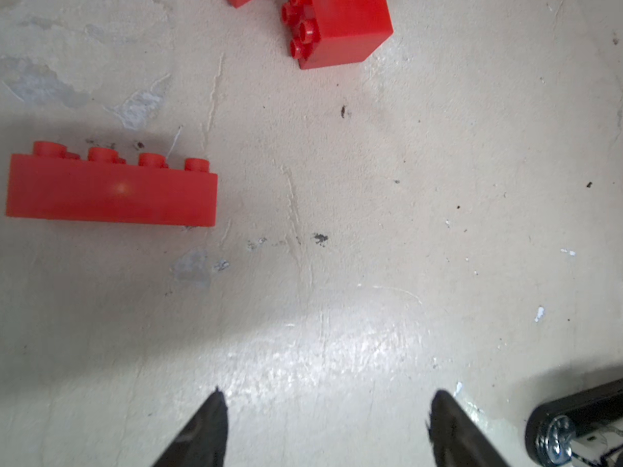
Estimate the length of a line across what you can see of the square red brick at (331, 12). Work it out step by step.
Actual size ~ 5.0 cm
Endpoints: (282, 19), (387, 5)
Size in the image = sqrt((387 - 282)**2 + (19 - 5)**2) = 106 px
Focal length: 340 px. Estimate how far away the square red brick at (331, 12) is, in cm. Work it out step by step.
Distance = focal length * actual size / size in the image = 340 * 5.0 / 106 = 16.0 cm
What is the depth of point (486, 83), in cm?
22.5
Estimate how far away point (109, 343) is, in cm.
14.3
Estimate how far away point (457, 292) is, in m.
0.210
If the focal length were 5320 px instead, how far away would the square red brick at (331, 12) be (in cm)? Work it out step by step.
Distance = focal length * actual size / size in the image = 5320 * 5.0 / 106 = 250.9 cm
